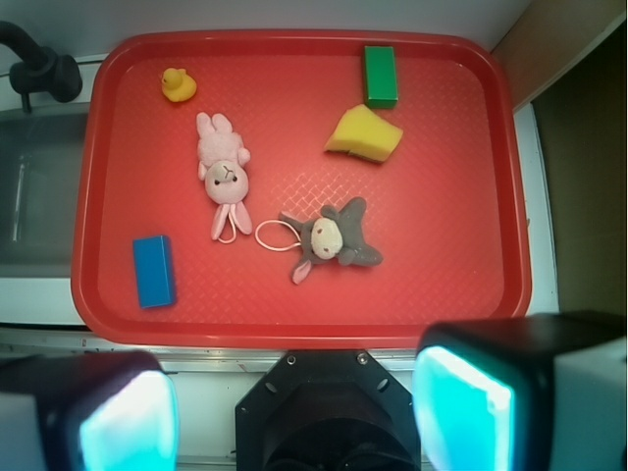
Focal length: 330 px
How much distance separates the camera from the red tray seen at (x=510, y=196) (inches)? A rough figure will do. About 12 in.
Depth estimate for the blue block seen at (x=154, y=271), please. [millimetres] The blue block seen at (x=154, y=271) sits about 287 mm away.
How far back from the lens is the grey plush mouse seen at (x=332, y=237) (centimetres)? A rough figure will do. 26 cm from the camera.
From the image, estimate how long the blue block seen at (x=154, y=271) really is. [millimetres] It's about 63 mm long.
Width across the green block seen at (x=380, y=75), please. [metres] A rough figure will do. Around 0.03 m, I'd say.
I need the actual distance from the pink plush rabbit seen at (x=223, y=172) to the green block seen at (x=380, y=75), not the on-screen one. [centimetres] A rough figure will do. They're about 18 cm apart.
